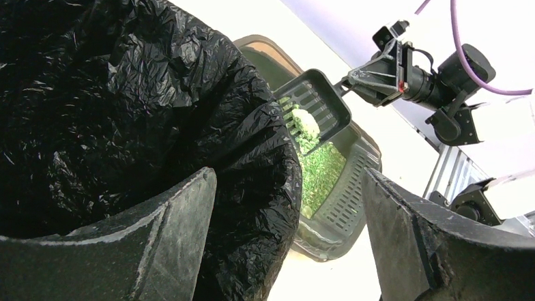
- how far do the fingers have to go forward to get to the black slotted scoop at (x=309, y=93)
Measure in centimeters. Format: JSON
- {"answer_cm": 24.4}
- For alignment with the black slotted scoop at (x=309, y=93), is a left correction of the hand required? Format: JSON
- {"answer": false}
